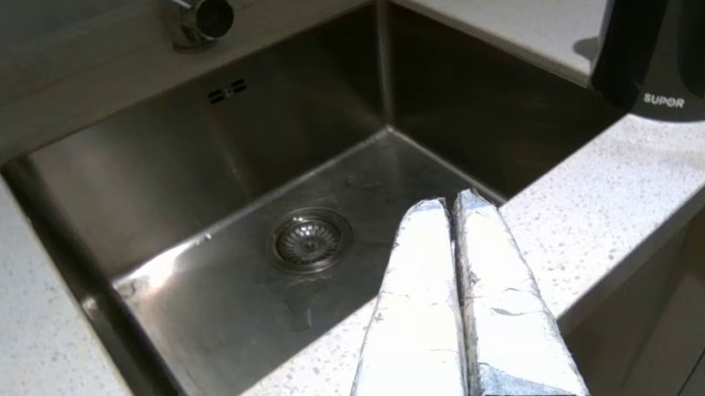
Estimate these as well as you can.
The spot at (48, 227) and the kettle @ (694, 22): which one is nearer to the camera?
The kettle @ (694, 22).
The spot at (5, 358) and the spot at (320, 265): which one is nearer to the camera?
The spot at (5, 358).
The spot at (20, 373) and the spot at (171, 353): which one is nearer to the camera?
The spot at (20, 373).
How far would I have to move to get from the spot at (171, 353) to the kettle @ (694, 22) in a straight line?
Roughly 60.9 cm.
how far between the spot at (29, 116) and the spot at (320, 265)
Roughly 35.8 cm.
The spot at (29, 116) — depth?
Roughly 63.2 cm.
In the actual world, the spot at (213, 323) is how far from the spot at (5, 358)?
Roughly 28.5 cm.
